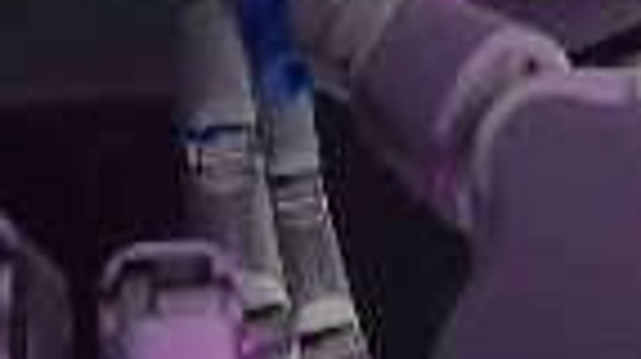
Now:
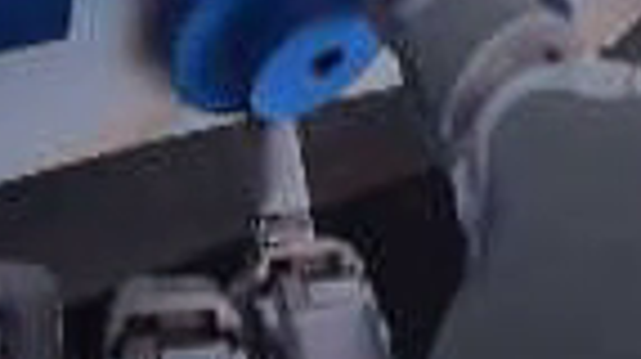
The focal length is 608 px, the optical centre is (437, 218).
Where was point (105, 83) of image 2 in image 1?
out of view
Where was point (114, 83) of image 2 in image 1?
out of view
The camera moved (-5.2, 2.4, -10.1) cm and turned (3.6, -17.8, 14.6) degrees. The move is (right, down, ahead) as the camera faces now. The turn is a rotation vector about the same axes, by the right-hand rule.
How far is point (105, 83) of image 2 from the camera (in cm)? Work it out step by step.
In image 1: out of view, so can't triangulate
Depth ≈ 13.0 cm
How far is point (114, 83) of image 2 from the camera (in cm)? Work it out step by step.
In image 1: out of view, so can't triangulate
Depth ≈ 13.2 cm
